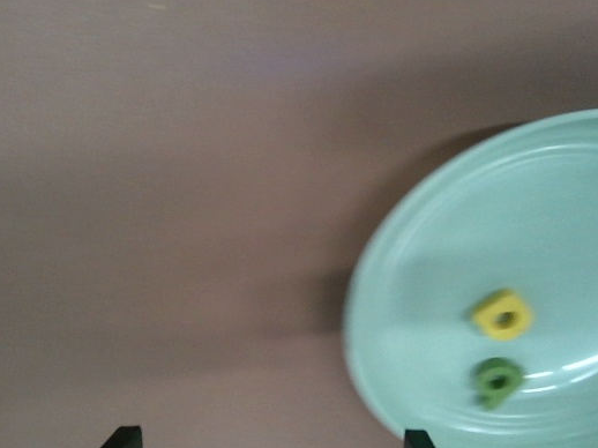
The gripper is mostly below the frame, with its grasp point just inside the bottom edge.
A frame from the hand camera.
<question>In this picture, the blue plate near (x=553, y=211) is left of the gripper or right?
[a] left
[b] right</question>
<answer>b</answer>
<question>camera to the blue plate distance pls
[a] 54.2 centimetres
[b] 20.6 centimetres
[c] 12.7 centimetres
[d] 33.4 centimetres</question>
<answer>b</answer>
<question>Which vertical adjustment, up or down in the camera picture, aims the jaws straight at the blue plate?
[a] down
[b] up</question>
<answer>b</answer>
